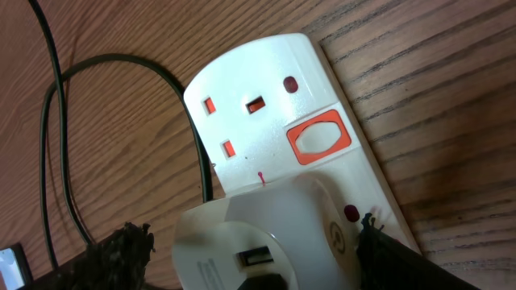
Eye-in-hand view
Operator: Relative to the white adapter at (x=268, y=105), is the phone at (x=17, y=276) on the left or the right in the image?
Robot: left
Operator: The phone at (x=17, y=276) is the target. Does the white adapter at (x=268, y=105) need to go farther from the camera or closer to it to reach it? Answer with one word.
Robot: farther
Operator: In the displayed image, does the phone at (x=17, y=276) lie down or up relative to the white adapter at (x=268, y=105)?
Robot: down
